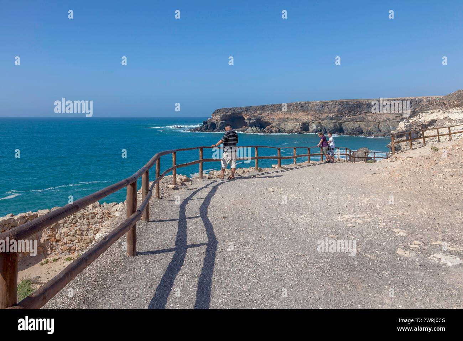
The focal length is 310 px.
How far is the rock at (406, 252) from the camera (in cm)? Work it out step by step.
Edge pixels: (396, 250), (414, 255)
Physical span ≈ 26.0 cm
Apparent span = √((414 − 396)² + (255 − 250)²) = 19 px
Depth = focal length × physical span / apparent span = 310 × 26.0 / 19 = 424.2 cm
